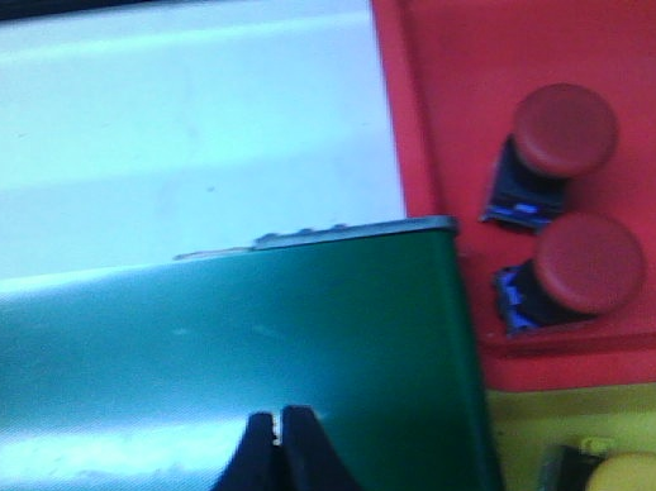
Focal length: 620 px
The estimated width of the red button at (566, 127) is four centimetres.
Seen from the camera, of the red tray at (462, 60) and the red button at (566, 127) the further one is the red tray.
